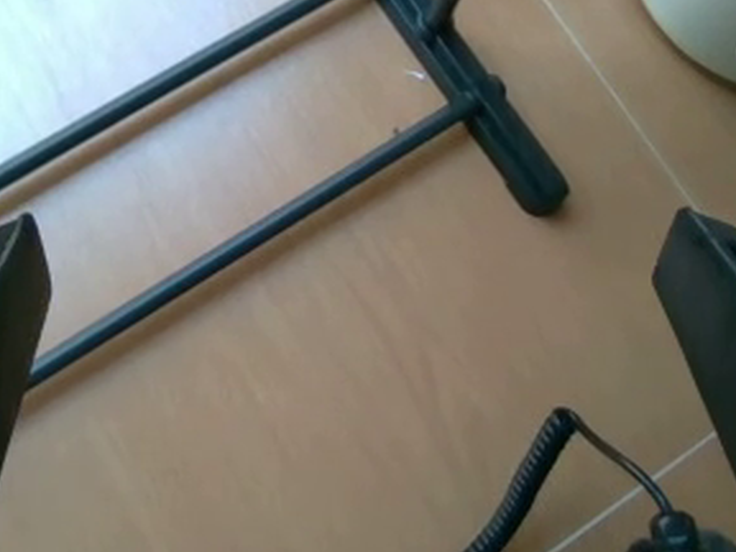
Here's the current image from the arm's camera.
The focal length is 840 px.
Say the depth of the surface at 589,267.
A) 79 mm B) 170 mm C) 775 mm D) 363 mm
C)
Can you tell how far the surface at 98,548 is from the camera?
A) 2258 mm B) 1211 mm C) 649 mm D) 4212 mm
C)
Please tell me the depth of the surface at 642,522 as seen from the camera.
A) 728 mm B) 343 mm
A)
